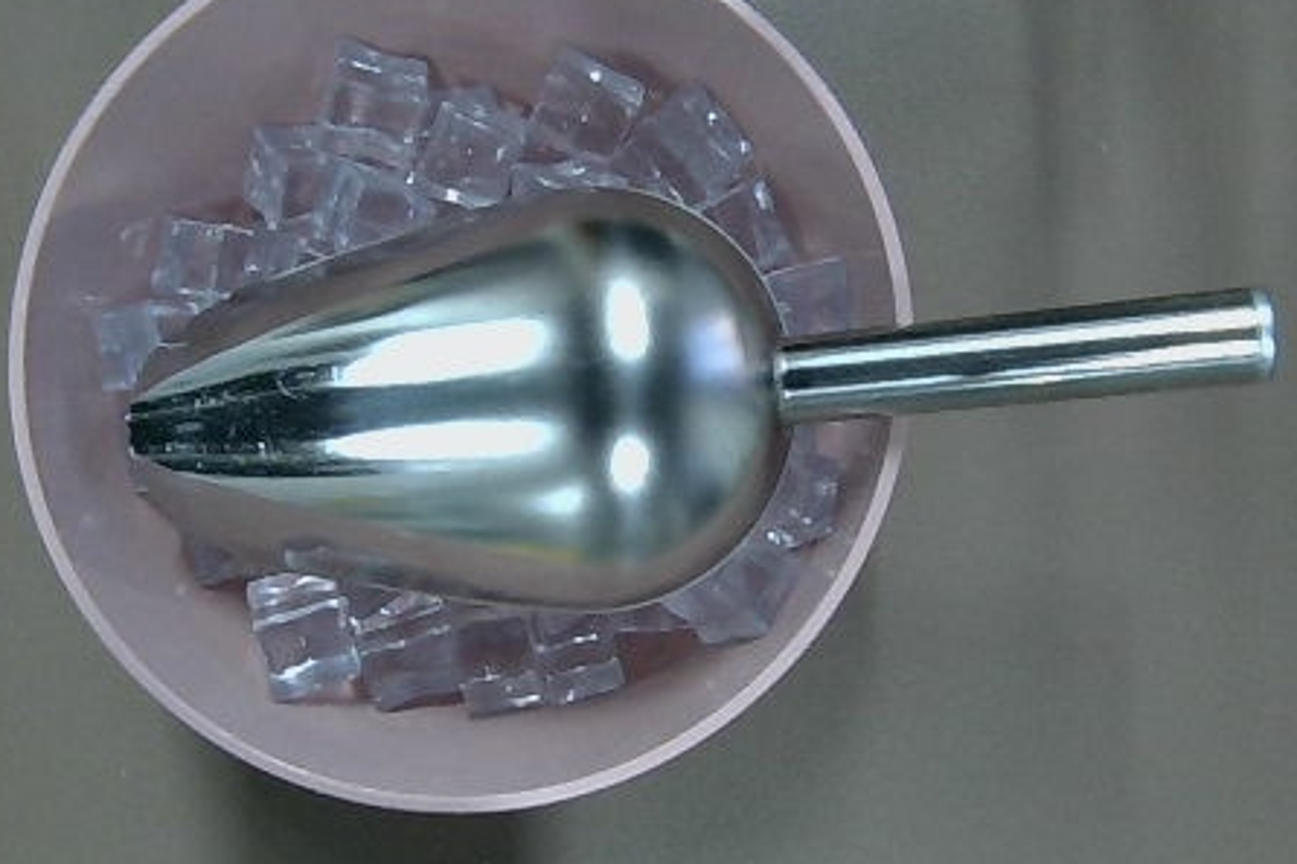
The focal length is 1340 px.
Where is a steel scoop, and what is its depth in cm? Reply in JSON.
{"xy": [533, 402], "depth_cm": 28.0}
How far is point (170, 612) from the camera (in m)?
0.318
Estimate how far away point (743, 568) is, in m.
0.315
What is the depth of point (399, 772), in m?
0.303
